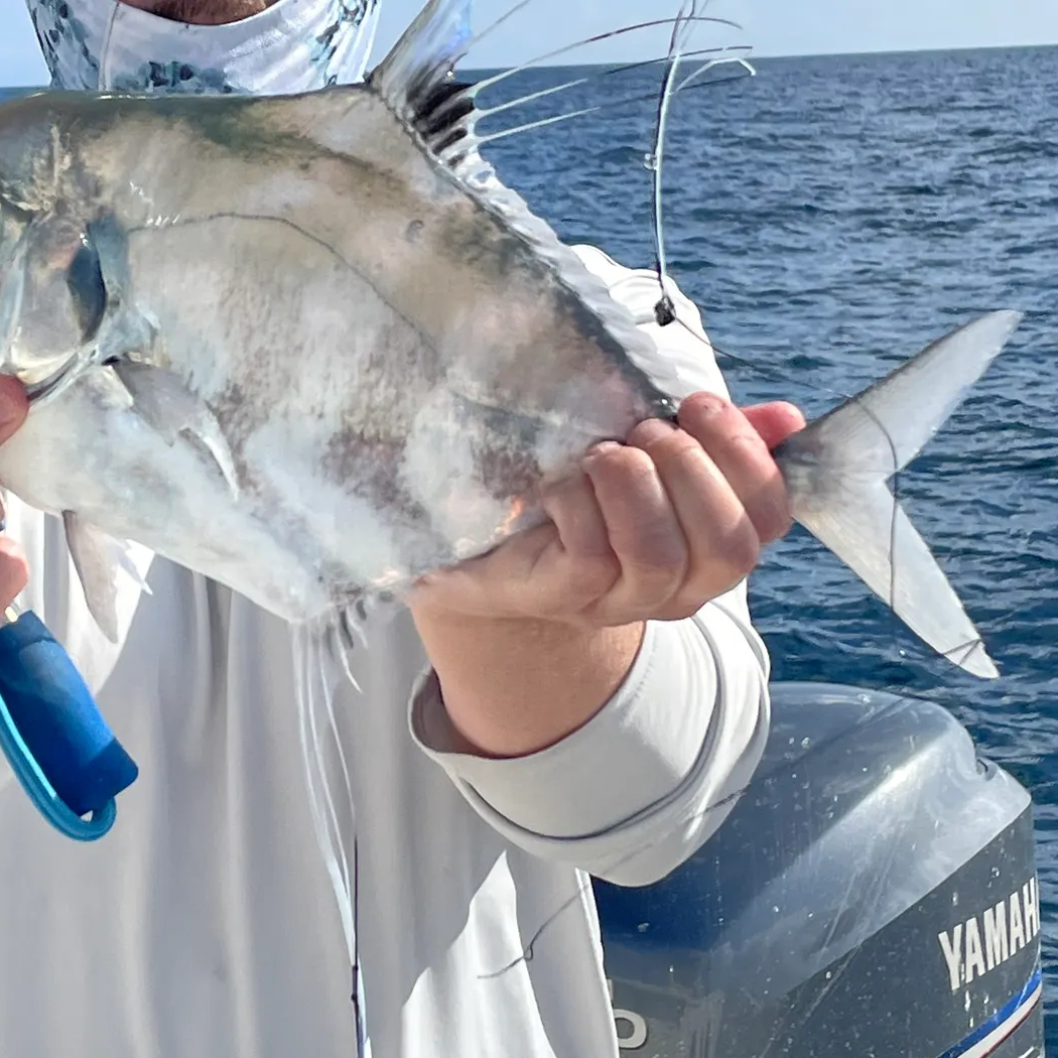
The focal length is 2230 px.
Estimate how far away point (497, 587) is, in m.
0.674
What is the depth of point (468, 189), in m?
0.659
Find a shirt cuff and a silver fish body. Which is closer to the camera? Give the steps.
Shirt cuff: pixel (622, 747), depth: about 74.4 cm
Silver fish body: pixel (277, 341), depth: about 64.8 cm
Depths: 64.8 < 74.4
Answer: silver fish body
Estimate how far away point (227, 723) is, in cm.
80.4
